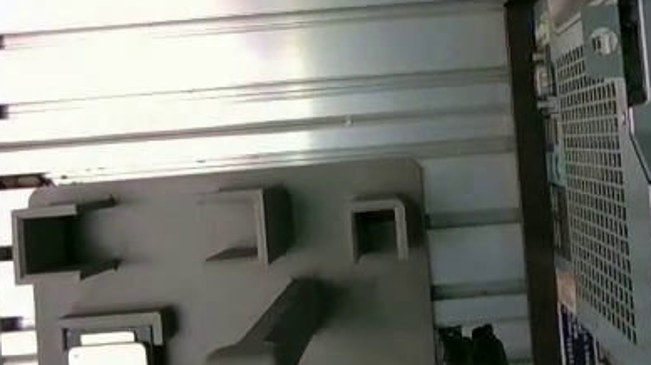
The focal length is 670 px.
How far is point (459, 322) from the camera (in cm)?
36.8
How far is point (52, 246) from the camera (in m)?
0.349
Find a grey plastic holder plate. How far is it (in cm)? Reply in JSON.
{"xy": [370, 355], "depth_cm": 36.3}
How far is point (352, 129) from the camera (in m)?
0.372
